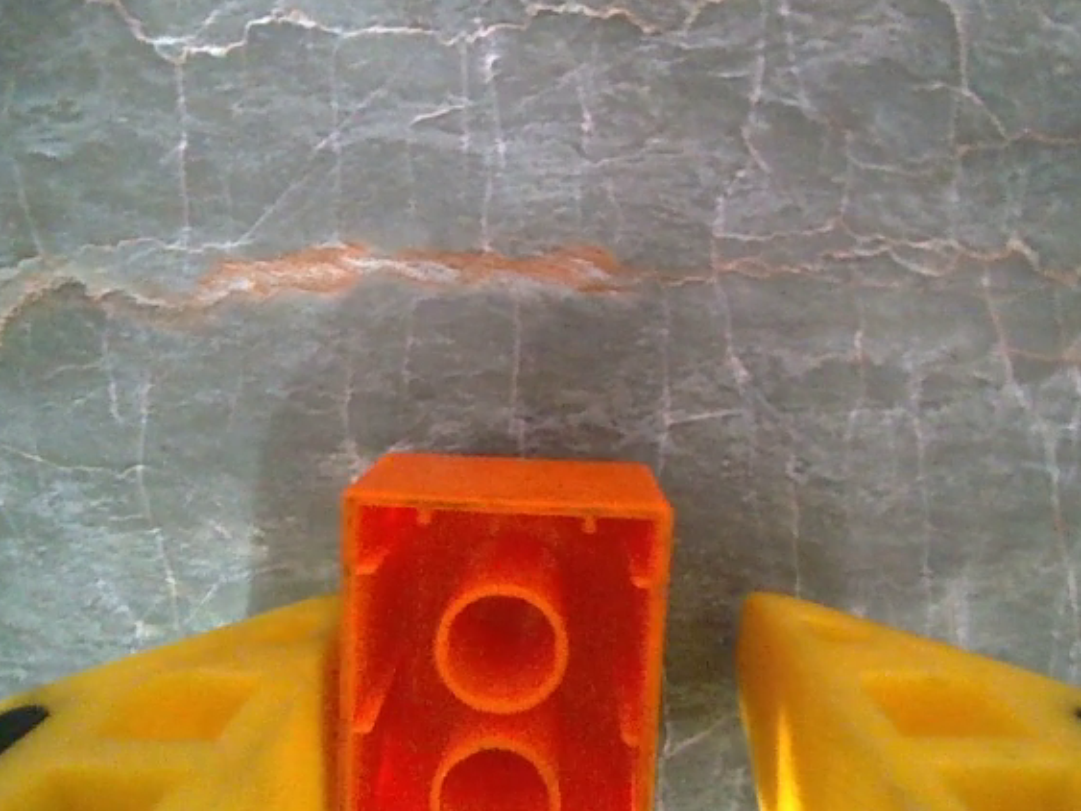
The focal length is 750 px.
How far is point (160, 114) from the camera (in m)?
0.093
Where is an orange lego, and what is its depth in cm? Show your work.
Location: (505, 579)
Opposite edges: (340, 633), (661, 640)
Span in pixels = √((661 - 340)² + (640 - 633)²) = 321 px
Real span ≈ 3.1 cm
Distance from the camera = focal length · real span / span in pixels = 750 · 3.1 / 321 = 7.2 cm
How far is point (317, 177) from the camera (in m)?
0.093
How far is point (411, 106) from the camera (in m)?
0.093
